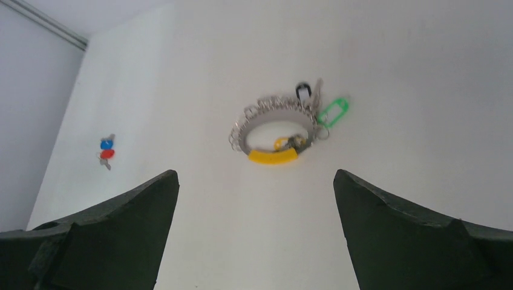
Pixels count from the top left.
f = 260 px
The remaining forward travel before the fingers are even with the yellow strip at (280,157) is 0.138 m.
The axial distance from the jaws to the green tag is 0.193 m.
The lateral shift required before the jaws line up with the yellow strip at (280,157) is 0.033 m to the right.
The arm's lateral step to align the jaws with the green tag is 0.118 m to the right.
